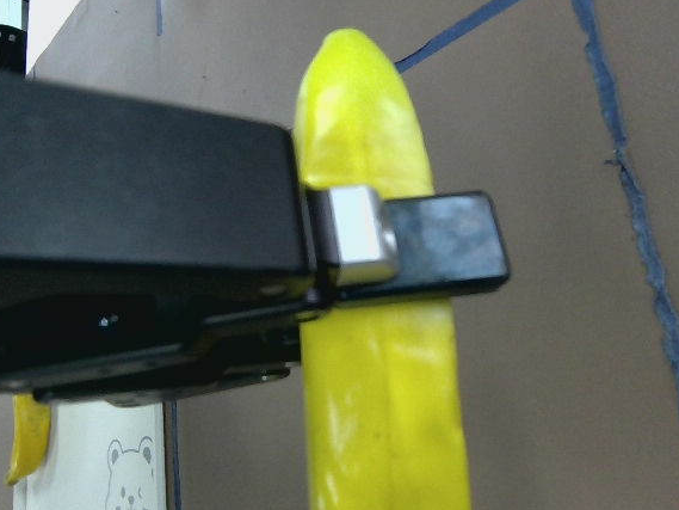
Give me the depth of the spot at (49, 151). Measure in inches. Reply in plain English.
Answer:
The spot at (49, 151) appears at a camera distance of 2.6 inches.
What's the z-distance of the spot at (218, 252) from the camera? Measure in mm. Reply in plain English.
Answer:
The depth of the spot at (218, 252) is 74 millimeters.
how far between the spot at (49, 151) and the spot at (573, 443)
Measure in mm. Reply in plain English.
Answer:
A straight line from the spot at (49, 151) to the spot at (573, 443) would be 254 millimeters long.
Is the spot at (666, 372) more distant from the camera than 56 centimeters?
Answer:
No.
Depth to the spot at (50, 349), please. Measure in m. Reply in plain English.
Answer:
The z-distance from the camera to the spot at (50, 349) is 0.100 meters.
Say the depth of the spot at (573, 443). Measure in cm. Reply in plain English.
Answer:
The depth of the spot at (573, 443) is 25.2 centimeters.
